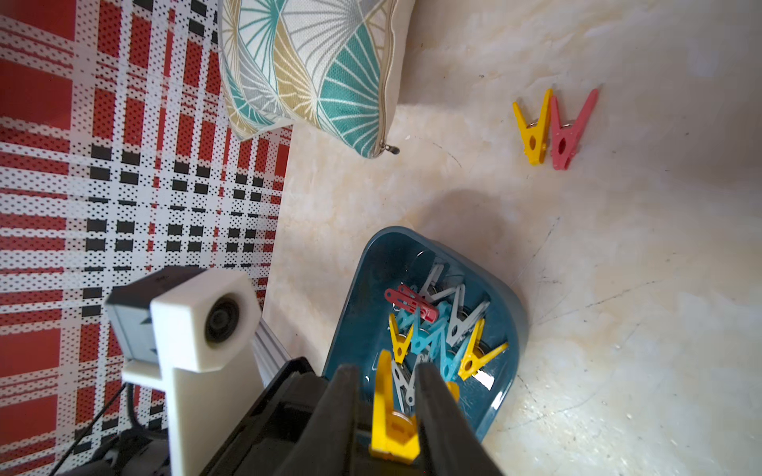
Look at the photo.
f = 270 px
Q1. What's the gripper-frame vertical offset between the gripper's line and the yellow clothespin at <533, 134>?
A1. Up: 5.9 cm.

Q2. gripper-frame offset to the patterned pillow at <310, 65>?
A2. Left: 6.7 cm; up: 10.7 cm; forward: 19.7 cm.

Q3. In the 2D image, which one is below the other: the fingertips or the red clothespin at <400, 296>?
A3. The fingertips.

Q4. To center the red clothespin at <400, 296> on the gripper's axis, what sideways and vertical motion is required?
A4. Right: 1.2 cm; down: 8.5 cm.

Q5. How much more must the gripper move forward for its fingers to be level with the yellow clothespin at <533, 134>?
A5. 16.7 cm.

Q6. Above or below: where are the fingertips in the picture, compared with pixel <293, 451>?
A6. Above.

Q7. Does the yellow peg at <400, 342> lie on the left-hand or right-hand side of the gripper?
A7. Right.

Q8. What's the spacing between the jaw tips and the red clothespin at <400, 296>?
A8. 17.7 cm.

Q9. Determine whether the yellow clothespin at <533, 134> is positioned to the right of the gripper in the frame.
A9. Yep.

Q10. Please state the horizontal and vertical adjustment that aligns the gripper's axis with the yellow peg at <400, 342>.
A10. Right: 1.3 cm; down: 13.7 cm.

